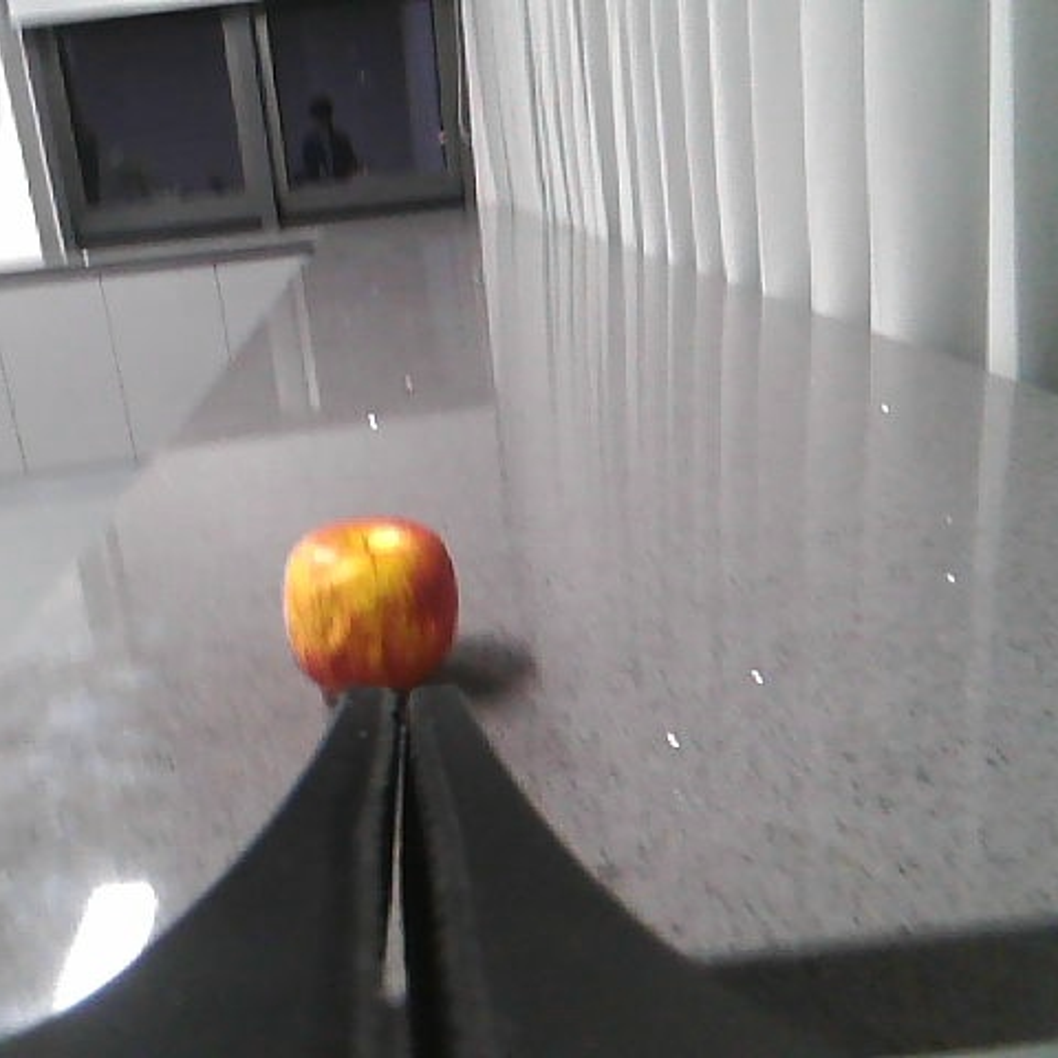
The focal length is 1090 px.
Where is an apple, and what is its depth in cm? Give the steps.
Pixel: (369, 583)
Opposite edges: (286, 609), (458, 599)
Size in pixels = √((458 - 286)² + (609 - 599)²) = 172 px
Real size ≈ 6.9 cm
Distance = focal length · real size / size in pixels = 1090 · 6.9 / 172 = 43.7 cm
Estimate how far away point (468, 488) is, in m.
0.71
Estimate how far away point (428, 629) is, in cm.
42.4
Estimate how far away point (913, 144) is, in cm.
93.1
